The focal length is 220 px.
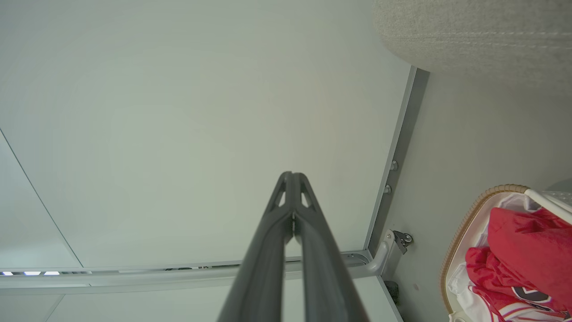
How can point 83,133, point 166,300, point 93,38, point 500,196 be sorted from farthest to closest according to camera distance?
point 166,300 > point 83,133 > point 93,38 > point 500,196

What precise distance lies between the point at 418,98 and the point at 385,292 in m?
0.668

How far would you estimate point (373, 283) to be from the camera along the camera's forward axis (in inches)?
30.91

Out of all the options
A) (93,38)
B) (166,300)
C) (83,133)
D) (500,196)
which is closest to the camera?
(500,196)

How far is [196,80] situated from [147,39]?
14.3cm

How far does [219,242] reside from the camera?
0.845 meters

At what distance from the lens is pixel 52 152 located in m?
0.611

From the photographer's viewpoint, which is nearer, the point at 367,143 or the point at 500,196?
the point at 500,196

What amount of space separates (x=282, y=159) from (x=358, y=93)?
1.005ft

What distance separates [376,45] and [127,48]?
0.637 metres

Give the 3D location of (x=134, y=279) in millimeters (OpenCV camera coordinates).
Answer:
(-544, 431, 770)

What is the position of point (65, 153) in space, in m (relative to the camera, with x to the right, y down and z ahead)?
(-0.646, -0.021, 0.616)

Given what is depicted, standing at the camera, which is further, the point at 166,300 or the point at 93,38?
the point at 166,300

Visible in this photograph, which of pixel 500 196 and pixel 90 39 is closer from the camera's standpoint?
pixel 500 196

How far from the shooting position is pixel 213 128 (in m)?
0.643

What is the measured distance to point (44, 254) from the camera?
0.767 meters

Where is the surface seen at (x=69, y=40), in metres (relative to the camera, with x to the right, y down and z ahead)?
(-0.523, -0.292, 0.499)

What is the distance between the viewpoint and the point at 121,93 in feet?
1.866

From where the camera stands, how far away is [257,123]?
652 millimetres

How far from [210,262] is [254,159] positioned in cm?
50.5

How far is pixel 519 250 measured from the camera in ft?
0.923

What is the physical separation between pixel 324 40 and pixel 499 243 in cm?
55.1

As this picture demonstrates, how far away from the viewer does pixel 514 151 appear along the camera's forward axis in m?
0.414
